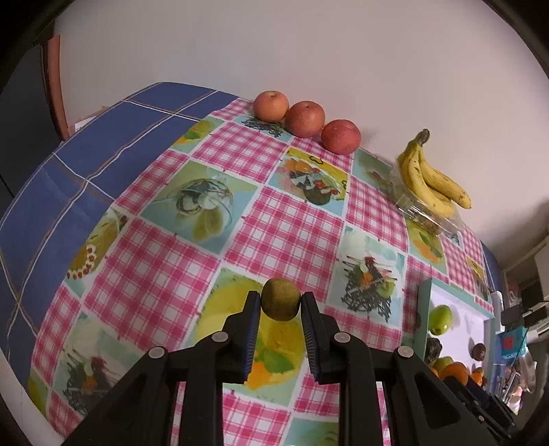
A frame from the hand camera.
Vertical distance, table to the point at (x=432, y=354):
32 millimetres
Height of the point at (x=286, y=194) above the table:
0 millimetres
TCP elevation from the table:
81 millimetres
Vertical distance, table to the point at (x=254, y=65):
86 millimetres
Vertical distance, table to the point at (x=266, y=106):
36 millimetres
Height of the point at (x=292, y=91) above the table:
52 millimetres
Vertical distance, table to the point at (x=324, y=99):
62 millimetres
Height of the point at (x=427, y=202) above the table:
57 millimetres
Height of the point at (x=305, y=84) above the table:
78 millimetres
